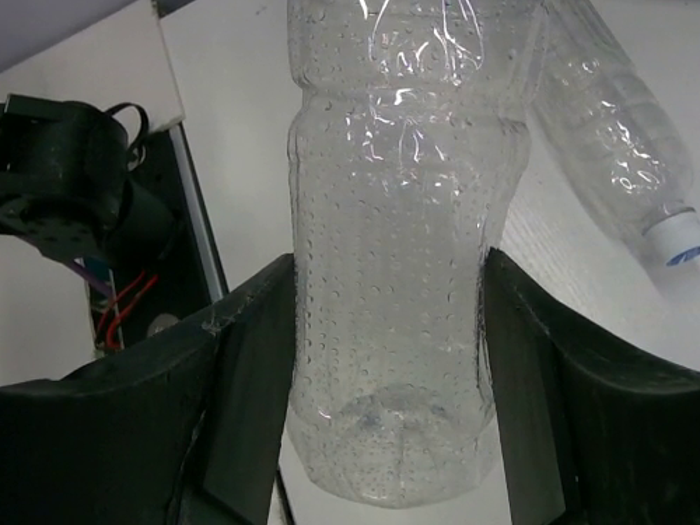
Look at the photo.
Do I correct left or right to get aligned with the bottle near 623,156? right
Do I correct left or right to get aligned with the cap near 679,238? right
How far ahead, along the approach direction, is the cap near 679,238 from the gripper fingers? approximately 101 mm
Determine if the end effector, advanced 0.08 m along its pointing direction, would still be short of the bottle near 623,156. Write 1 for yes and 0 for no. 1
